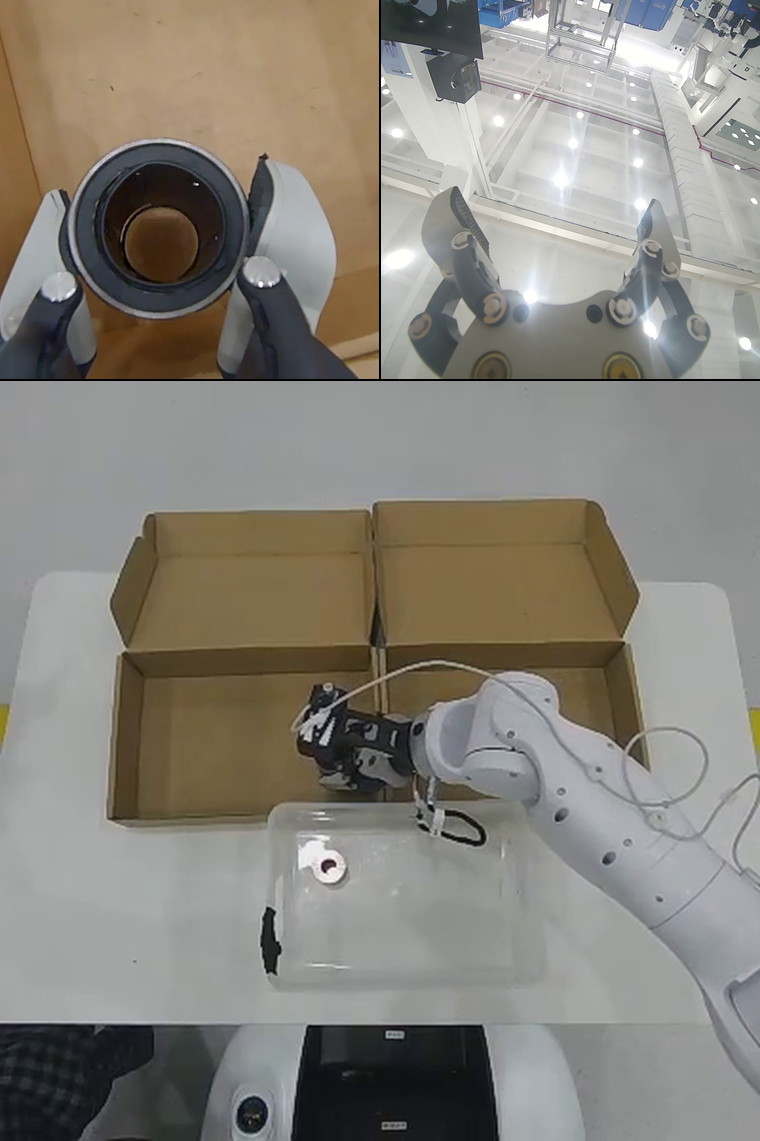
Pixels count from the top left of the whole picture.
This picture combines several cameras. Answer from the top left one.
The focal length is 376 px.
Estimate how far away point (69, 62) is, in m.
0.191
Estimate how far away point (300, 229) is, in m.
0.100
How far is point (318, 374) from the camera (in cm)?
6.9
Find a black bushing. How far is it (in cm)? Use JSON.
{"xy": [89, 246], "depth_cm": 10.5}
